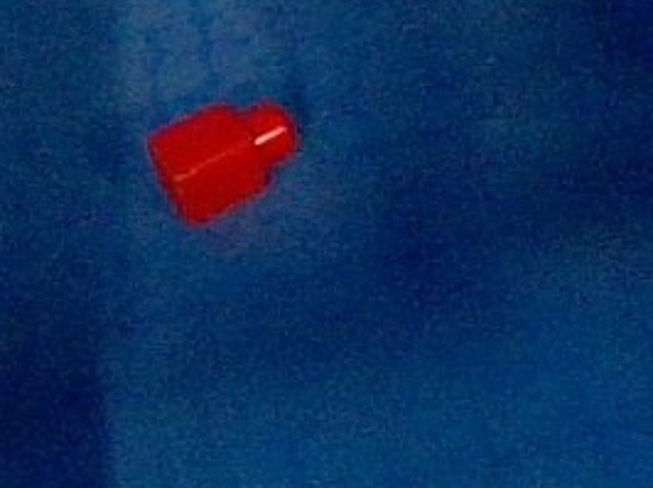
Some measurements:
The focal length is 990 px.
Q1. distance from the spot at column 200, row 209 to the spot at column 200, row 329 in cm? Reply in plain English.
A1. About 5.6 cm, straight-line.

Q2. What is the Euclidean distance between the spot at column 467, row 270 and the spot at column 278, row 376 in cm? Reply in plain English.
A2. About 8.4 cm.

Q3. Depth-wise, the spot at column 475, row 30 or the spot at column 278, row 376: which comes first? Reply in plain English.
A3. The spot at column 278, row 376 sits closer.

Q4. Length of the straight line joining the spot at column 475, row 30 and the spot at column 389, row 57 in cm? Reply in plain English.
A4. My estimate is 4.5 cm.

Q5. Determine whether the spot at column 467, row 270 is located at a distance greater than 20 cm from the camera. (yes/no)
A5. yes

